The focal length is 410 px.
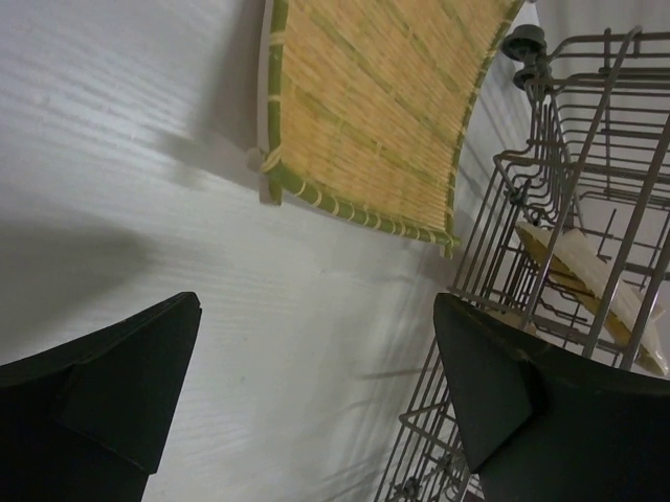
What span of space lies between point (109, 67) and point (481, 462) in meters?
0.155

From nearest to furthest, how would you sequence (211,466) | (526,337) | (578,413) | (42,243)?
1. (578,413)
2. (526,337)
3. (42,243)
4. (211,466)

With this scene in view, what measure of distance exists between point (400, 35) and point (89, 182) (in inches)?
7.14

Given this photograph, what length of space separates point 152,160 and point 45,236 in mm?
42

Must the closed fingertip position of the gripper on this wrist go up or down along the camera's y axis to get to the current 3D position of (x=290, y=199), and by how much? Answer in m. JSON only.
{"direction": "up", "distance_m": 0.045}

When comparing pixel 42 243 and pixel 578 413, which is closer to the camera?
pixel 578 413

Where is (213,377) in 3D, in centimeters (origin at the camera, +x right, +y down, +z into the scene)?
(-6.0, 5.8, 19.7)

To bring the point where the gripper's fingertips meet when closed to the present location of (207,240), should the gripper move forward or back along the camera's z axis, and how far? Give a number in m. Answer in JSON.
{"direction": "forward", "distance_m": 0.023}

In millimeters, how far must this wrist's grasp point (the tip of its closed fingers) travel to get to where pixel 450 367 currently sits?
50

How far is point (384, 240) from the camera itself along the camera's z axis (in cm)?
29.0

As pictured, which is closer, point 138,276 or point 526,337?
point 526,337

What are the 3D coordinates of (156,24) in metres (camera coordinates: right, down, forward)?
(-0.059, -0.076, 0.132)

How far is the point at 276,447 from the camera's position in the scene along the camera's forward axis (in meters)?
0.258

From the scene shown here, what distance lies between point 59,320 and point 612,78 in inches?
13.40

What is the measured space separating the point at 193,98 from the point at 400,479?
42.6cm

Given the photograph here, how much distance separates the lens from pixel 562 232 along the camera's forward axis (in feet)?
1.194

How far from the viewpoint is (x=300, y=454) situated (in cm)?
28.4

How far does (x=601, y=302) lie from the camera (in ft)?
0.832

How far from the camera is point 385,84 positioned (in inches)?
9.02

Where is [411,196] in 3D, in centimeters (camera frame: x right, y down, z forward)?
(5.1, -4.2, 28.1)

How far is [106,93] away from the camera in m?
0.127

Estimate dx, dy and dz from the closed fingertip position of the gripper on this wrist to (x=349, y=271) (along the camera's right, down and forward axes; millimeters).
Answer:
(14, -7, 115)

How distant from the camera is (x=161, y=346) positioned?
11.4 centimetres

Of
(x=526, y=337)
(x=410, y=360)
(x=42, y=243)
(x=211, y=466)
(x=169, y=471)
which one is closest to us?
(x=526, y=337)

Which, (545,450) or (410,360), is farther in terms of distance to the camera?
(410,360)

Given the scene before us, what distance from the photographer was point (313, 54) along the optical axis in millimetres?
177

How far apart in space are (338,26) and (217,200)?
0.098m
